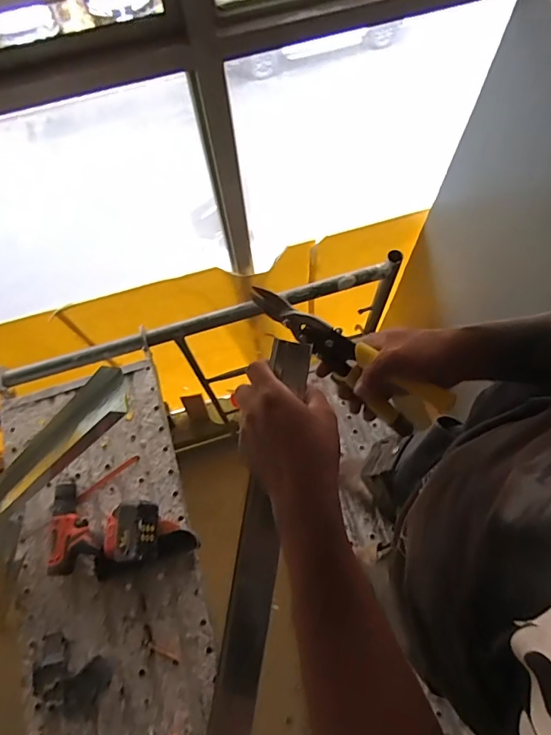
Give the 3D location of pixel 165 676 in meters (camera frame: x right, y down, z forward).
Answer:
(-0.218, 0.612, 0.880)

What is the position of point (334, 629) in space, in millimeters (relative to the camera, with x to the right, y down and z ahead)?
(42, 188, 318)

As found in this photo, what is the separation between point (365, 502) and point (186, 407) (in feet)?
4.229

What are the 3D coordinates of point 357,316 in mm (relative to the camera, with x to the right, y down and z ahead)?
(285, -178, 1552)

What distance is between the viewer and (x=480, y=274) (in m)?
1.511

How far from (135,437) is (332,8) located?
3.063ft

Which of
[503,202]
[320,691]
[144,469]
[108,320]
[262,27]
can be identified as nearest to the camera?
[320,691]

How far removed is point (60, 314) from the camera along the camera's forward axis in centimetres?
140.7

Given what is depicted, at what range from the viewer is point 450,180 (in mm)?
1300

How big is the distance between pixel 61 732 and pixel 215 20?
1.313 metres

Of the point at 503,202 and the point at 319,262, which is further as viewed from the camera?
the point at 319,262

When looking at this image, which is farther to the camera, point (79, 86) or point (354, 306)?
point (354, 306)

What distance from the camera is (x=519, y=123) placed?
3.590ft

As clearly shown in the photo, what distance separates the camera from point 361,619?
0.324 m

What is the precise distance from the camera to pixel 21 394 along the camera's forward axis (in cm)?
113.2

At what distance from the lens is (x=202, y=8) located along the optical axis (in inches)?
28.31

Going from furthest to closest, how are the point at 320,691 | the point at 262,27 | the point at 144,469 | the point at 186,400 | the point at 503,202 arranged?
1. the point at 186,400
2. the point at 503,202
3. the point at 144,469
4. the point at 262,27
5. the point at 320,691

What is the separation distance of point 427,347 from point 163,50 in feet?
2.305

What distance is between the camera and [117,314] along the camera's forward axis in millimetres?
1479

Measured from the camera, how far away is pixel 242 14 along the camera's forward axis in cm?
75.6

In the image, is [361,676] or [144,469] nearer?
[361,676]

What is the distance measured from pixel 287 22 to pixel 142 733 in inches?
51.89

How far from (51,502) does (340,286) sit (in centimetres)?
87.6
